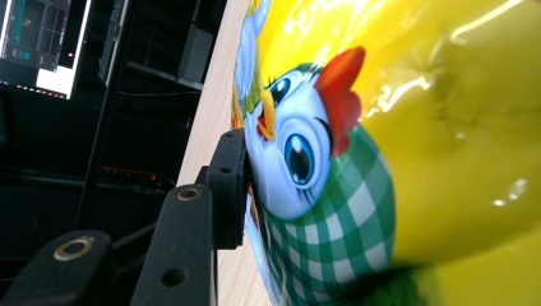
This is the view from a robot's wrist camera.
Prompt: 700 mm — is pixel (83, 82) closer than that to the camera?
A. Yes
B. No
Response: B.

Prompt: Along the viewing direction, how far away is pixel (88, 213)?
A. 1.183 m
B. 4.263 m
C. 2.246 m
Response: A.

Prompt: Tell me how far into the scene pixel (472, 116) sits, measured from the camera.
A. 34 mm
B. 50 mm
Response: A.

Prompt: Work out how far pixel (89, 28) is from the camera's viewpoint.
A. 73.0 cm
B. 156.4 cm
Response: B.

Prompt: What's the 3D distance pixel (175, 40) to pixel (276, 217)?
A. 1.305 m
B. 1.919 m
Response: B.

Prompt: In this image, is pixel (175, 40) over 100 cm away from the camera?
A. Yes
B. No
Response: A.

